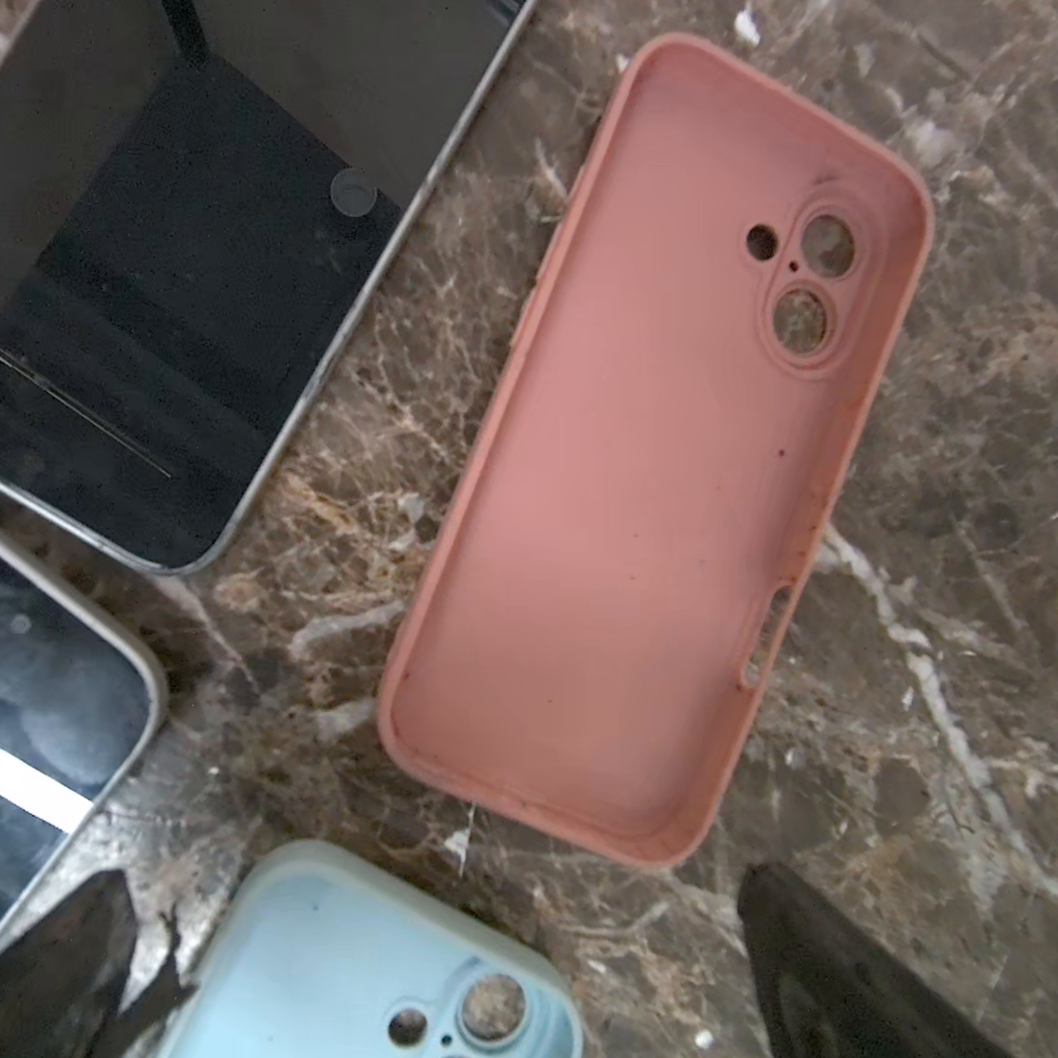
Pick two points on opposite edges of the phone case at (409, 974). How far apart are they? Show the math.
Real size ≈ 7.2 cm
Edge pixels: (190, 974), (558, 974)
Size in the image = 558 - 190 = 368 px
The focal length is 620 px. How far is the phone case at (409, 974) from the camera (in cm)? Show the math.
Depth = focal length × real size / size in the image = 620 × 7.2 / 368 = 12.1 cm
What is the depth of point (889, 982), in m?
0.069
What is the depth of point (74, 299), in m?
0.108
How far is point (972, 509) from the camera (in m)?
0.151
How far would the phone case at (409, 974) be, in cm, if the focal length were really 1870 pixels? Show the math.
Depth = focal length × real size / size in the image = 1870 × 7.2 / 368 = 36.6 cm
